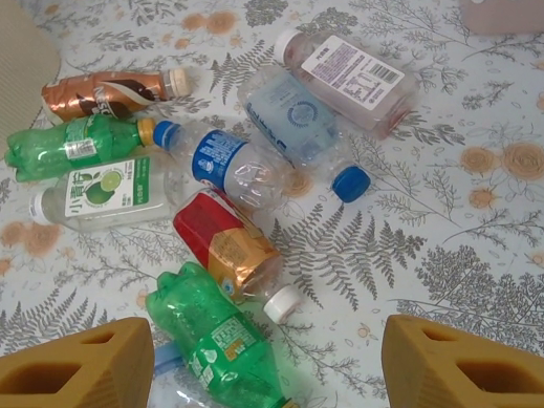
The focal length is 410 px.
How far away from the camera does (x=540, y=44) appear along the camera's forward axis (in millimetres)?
421

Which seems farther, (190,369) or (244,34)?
(244,34)

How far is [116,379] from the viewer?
0.246ft

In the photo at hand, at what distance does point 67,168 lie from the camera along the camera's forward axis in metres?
0.438

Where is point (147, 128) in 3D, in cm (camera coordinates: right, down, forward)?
(-13.7, -8.3, 44.8)

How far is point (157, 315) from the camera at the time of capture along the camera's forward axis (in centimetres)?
34.7

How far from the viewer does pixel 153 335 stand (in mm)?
395

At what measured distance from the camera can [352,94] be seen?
1.304 feet

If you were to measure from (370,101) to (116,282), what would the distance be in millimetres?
310

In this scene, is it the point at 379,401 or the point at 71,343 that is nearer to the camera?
the point at 71,343

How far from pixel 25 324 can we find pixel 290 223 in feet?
0.963

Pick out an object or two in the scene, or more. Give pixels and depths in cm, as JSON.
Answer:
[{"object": "pinkish bottle", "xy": [348, 72], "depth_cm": 40.9}, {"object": "blue-capped bottle", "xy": [227, 162], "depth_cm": 37.9}, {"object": "lime-labelled bottle", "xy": [108, 192], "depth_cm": 41.5}, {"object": "crushed bottle", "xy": [297, 126], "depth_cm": 38.3}, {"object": "red-and-gold bottle", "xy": [227, 245], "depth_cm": 34.8}, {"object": "brown bottle", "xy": [108, 97], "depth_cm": 45.6}]

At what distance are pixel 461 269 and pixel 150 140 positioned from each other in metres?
0.337

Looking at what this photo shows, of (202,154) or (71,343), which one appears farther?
(202,154)

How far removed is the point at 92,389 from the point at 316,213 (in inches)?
13.69

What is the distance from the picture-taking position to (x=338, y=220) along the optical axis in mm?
398

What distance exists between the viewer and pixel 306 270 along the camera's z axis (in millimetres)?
386

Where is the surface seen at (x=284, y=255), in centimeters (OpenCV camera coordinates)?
(1.2, 4.8, 39.6)
